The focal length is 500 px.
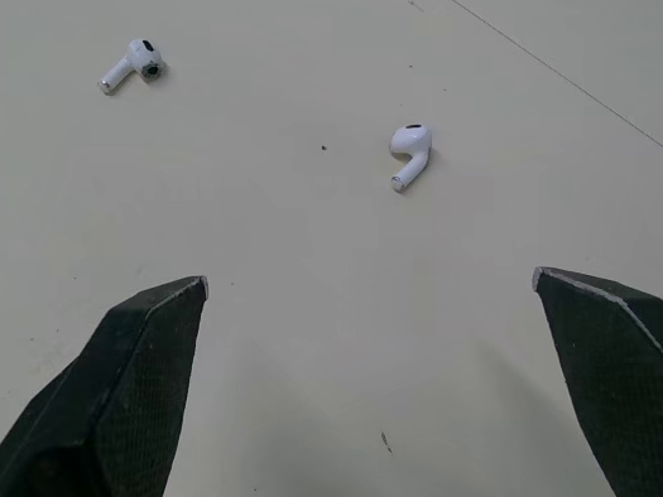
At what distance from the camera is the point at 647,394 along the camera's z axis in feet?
0.224

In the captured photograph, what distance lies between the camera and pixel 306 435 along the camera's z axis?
13.5 centimetres

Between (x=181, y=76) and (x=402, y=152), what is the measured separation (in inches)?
4.40

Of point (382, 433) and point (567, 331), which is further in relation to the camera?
point (382, 433)

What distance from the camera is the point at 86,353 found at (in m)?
0.068

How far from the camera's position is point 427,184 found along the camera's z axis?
21.2 centimetres

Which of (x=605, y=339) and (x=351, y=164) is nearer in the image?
(x=605, y=339)

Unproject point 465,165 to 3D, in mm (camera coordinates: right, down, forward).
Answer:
(60, -37, 220)

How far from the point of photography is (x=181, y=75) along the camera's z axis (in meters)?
0.233

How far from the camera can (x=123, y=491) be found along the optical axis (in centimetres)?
6.3

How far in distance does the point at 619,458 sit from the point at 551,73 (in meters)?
0.237

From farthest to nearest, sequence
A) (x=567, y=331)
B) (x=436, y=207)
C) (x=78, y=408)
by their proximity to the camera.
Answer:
(x=436, y=207) > (x=567, y=331) > (x=78, y=408)

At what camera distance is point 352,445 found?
0.138 m

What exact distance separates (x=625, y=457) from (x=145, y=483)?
7.0 cm

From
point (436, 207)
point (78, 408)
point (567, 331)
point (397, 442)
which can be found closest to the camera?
point (78, 408)

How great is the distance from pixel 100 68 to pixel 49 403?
212mm

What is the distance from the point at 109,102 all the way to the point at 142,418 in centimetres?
19.0

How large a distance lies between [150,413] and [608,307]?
0.071 meters

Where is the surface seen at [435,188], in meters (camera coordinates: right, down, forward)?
(0.044, -0.026, 0.211)

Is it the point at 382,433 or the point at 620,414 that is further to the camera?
the point at 382,433

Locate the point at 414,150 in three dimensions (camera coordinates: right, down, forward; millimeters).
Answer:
(34, -41, 205)

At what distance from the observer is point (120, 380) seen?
0.209ft

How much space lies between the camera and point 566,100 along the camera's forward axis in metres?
0.252
